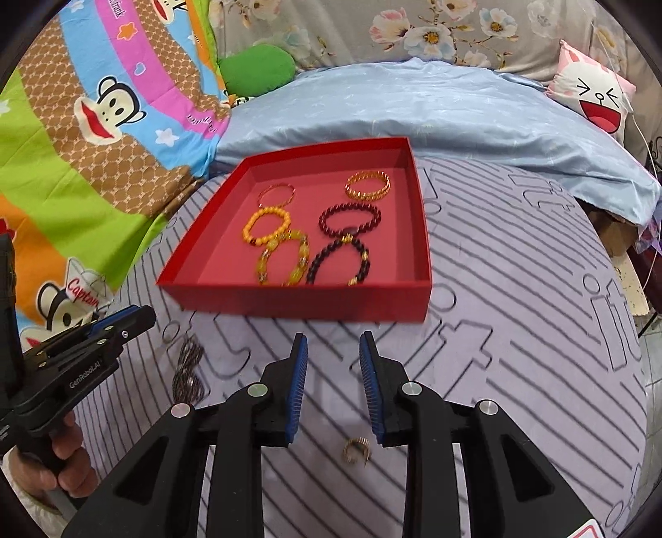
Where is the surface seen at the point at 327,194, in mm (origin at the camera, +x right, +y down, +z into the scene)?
(-6, -106, 312)

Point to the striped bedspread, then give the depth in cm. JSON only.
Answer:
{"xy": [516, 289], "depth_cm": 17.9}

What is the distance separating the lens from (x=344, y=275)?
22.7 centimetres

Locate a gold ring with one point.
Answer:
(355, 451)

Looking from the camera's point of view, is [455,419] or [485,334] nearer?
[455,419]

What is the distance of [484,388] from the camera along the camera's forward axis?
142mm

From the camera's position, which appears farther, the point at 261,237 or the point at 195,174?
the point at 195,174

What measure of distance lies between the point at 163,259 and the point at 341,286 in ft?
0.96

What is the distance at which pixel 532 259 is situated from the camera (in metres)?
0.19

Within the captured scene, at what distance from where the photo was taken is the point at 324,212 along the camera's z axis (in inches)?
11.07

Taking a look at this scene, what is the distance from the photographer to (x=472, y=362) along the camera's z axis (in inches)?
6.13

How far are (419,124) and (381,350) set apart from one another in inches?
15.15

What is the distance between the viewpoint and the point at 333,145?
0.31 m

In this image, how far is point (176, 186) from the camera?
413mm

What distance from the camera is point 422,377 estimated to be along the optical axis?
159 mm

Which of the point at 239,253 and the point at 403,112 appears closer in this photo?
the point at 239,253

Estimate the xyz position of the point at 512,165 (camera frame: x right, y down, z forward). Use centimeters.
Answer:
(33.1, -20.7, 35.0)

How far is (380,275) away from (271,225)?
0.15 meters

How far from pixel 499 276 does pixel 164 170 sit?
607 mm
